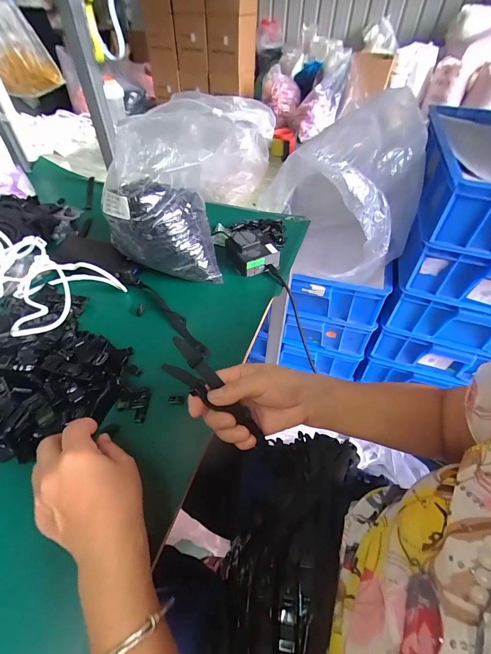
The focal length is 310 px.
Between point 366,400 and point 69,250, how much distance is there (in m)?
0.576

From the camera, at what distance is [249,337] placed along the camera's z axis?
0.571m

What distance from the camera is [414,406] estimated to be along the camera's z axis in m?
0.348

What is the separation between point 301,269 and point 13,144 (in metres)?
0.885

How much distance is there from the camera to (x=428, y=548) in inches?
9.17

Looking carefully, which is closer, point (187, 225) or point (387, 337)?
point (187, 225)

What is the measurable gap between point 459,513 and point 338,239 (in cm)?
90.2

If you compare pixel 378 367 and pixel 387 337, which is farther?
pixel 378 367

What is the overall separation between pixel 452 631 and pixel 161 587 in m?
0.312

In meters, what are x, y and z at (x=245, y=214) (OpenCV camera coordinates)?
(-0.001, -0.253, 0.695)

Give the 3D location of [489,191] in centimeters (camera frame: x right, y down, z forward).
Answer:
(45.1, -25.0, 57.4)

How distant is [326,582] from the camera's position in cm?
29.9

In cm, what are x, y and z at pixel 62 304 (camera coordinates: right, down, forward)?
(-28.1, -3.4, 47.6)

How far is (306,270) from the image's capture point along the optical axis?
1105 mm

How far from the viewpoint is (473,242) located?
655 mm

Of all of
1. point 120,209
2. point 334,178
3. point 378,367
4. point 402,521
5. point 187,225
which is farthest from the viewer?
point 378,367

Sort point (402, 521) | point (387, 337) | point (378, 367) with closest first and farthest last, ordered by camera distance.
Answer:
point (402, 521), point (387, 337), point (378, 367)

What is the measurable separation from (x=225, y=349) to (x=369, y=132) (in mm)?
792

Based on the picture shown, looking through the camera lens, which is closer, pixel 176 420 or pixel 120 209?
pixel 176 420

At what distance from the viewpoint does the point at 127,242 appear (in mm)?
473

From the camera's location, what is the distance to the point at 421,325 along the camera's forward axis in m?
0.839

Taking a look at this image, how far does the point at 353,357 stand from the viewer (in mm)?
1004

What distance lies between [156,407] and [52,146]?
4.061ft
